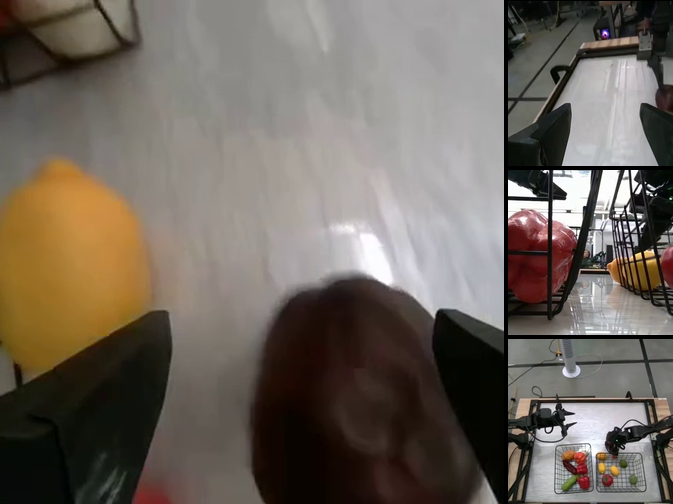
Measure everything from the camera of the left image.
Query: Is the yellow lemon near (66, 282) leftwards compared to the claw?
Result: Yes.
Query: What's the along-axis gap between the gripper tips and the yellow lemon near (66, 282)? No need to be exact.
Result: 3 centimetres.
